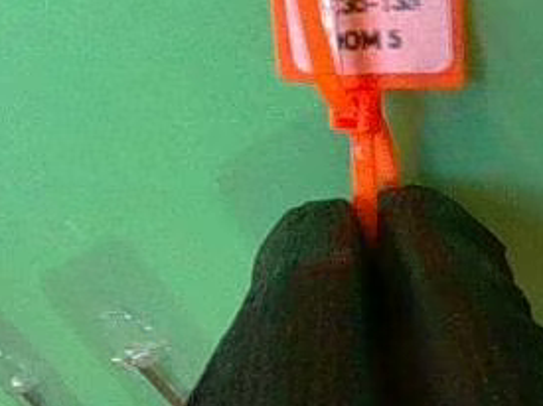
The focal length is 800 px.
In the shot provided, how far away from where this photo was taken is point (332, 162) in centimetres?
10.7

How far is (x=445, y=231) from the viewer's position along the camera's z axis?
0.291 ft

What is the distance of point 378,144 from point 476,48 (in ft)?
0.058

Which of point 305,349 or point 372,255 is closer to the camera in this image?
point 305,349

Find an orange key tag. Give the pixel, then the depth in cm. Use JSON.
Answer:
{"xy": [368, 18], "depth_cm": 8.9}

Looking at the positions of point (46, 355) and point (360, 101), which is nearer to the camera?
point (360, 101)

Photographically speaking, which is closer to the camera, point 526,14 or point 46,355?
point 526,14

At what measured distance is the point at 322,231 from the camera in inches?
3.64

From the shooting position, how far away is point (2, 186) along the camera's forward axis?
0.176m

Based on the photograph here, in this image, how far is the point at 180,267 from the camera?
0.147 metres

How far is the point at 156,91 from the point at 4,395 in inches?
7.66

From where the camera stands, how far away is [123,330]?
183 mm

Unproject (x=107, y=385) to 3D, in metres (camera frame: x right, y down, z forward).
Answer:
(-0.042, 0.046, 0.211)

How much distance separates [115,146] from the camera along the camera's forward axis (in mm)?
136

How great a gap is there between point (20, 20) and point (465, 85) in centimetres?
7.8

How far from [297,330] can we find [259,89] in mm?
41

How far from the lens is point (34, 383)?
0.819 feet

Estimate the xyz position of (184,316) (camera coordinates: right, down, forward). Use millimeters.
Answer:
(-17, 22, 158)
